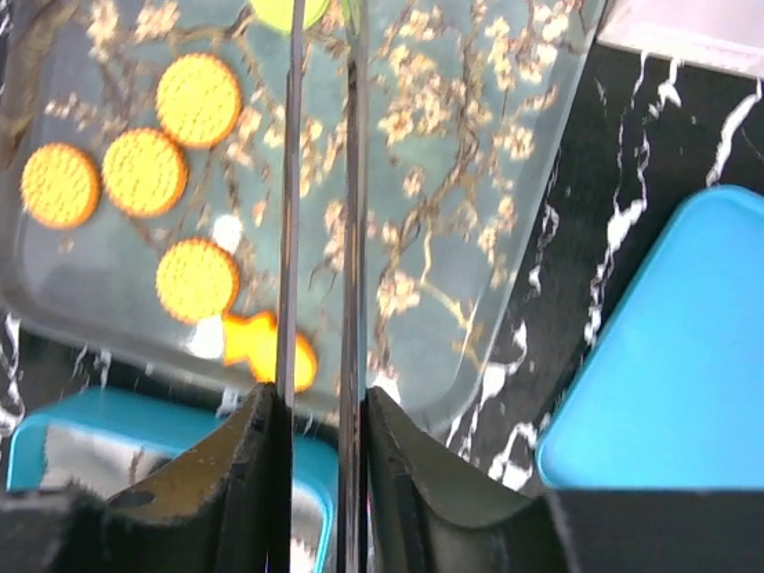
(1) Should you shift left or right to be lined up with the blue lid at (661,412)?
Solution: right
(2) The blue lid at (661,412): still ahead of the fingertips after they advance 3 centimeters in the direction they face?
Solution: yep
